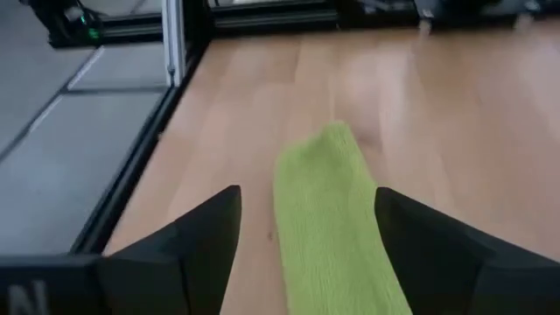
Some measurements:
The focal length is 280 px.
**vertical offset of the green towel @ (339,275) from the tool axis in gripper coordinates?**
9.5 cm down

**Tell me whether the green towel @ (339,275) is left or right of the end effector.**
right

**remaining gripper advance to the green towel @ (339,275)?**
6.6 cm

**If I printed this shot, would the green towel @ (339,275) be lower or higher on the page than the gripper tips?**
lower

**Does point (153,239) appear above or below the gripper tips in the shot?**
below

